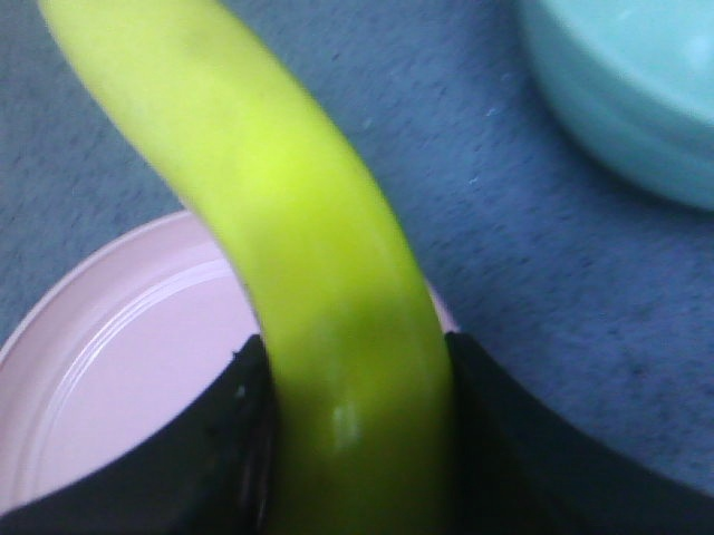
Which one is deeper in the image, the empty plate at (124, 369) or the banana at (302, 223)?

The empty plate

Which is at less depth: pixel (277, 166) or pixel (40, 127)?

Pixel (277, 166)

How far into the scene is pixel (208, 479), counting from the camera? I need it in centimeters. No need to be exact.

Around 6 cm

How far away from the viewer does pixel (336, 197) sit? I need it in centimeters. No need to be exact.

Around 9 cm

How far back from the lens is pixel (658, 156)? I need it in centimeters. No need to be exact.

Around 18 cm

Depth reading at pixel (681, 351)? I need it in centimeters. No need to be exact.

Around 21 cm

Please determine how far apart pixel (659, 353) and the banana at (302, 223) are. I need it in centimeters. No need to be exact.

Around 18 cm

